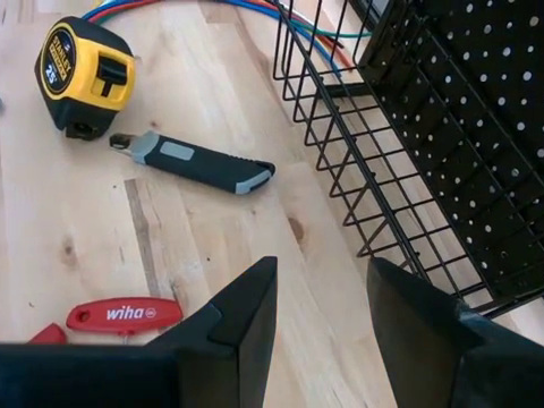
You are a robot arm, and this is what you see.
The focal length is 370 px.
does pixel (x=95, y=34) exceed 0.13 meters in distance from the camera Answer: Yes
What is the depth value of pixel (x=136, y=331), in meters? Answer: Roughly 0.264 meters.
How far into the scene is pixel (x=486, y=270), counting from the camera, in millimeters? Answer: It's about 315 millimeters away.
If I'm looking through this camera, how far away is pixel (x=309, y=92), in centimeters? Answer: The depth is 43.3 centimeters.
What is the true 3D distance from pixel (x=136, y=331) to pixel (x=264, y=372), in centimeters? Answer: It's about 21.0 centimeters.
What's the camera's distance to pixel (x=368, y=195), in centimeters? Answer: It's about 37.5 centimeters away.
